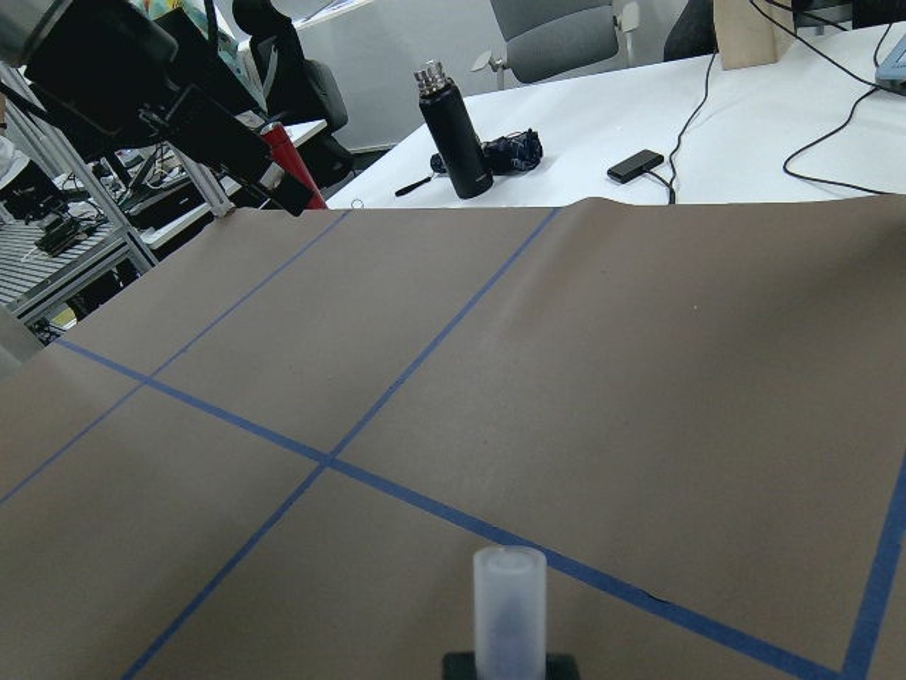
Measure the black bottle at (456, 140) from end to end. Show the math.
Physical size ≈ 22.6 cm
Edge pixels: (425, 64), (478, 193)
Size in pixels = √((478 − 425)² + (193 − 64)²) = 139 px
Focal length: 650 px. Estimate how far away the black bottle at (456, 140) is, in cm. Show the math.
Depth = focal length × physical size / size in pixels = 650 × 22.6 / 139 = 105.7 cm
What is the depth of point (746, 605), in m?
0.339
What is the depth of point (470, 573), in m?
0.422
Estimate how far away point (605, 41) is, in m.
2.366
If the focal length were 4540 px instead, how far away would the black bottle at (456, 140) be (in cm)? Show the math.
Depth = focal length × physical size / size in pixels = 4540 × 22.6 / 139 = 738.2 cm
